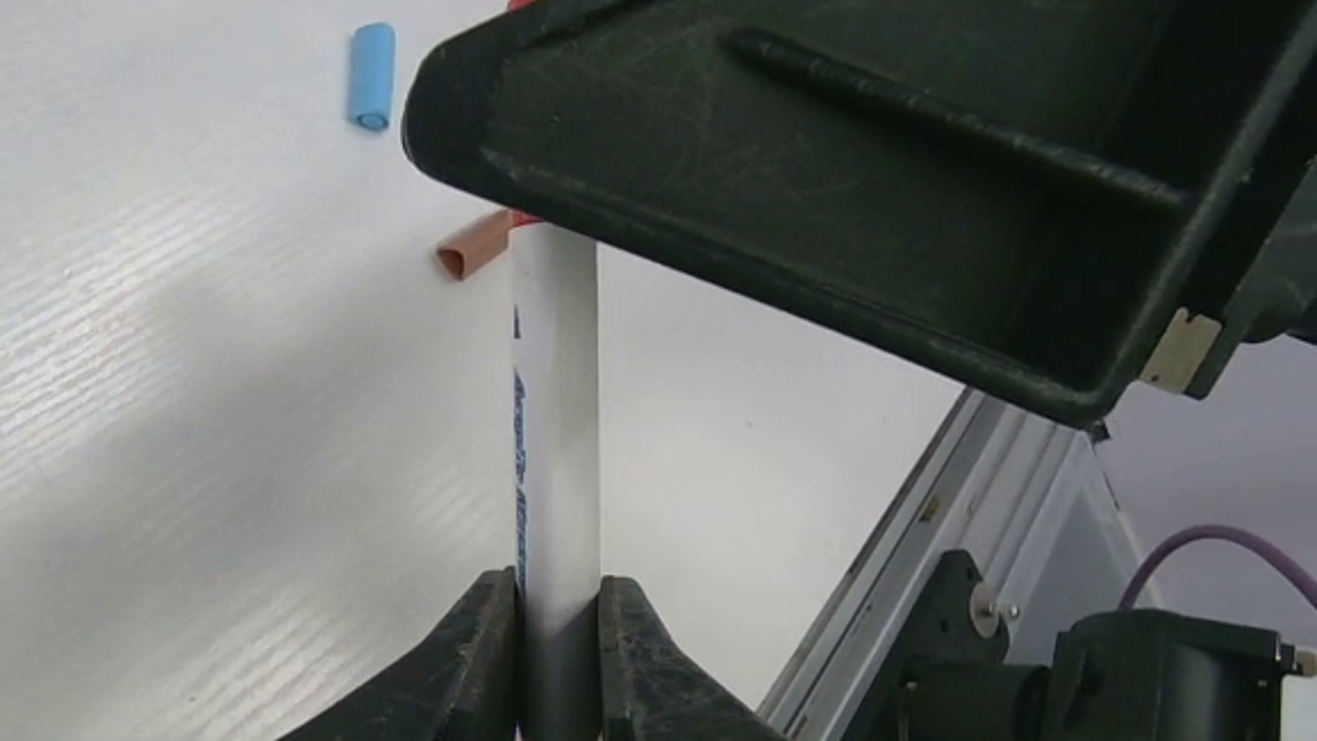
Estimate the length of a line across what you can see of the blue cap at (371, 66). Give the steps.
Physical span ≈ 3.3 cm
Opposite edges: (367, 128), (374, 23)
Apparent span = sqrt((374 - 367)^2 + (128 - 23)^2) = 105 px
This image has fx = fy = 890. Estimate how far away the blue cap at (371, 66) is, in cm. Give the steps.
Distance = focal length * physical span / apparent span = 890 * 3.3 / 105 = 28.0 cm
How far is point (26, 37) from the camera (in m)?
0.216
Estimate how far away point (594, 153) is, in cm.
9.9
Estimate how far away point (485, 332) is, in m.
0.295
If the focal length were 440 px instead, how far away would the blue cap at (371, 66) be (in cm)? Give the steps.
Distance = focal length * physical span / apparent span = 440 * 3.3 / 105 = 13.8 cm
